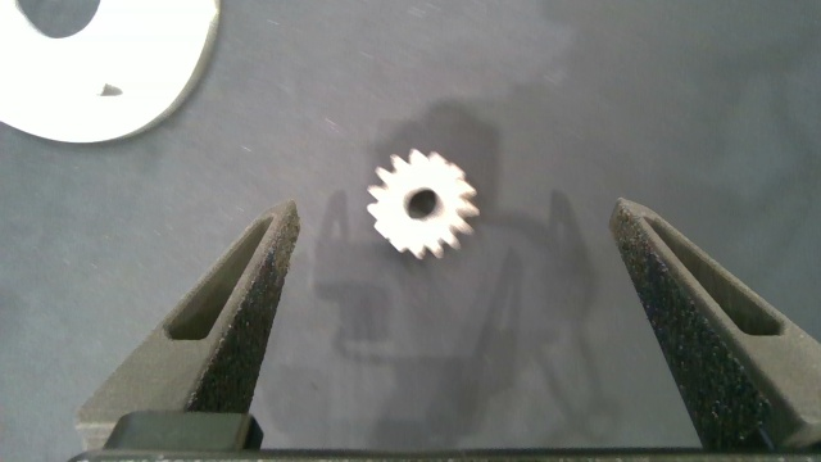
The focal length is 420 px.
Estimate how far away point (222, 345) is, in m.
0.077
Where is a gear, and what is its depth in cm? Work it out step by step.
Position in the image: (420, 209)
Edge pixels: (389, 239), (456, 165)
Apparent size = √((456 - 389)² + (239 - 165)²) = 100 px
Physical size ≈ 4.1 cm
Depth = focal length · physical size / apparent size = 420 · 4.1 / 100 = 17.2 cm
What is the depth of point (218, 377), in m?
0.076
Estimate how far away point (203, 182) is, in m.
0.200
